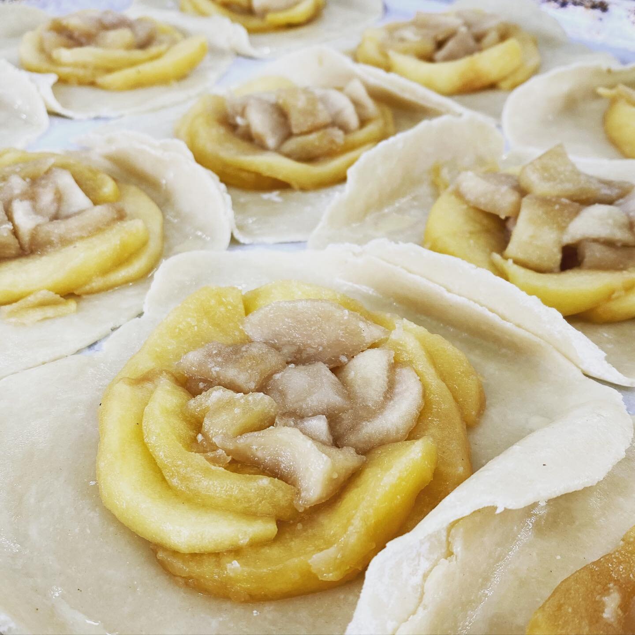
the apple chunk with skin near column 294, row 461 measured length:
32 millimetres
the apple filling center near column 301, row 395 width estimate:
57 millimetres
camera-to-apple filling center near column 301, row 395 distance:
254 millimetres
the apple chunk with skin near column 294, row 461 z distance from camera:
238 millimetres
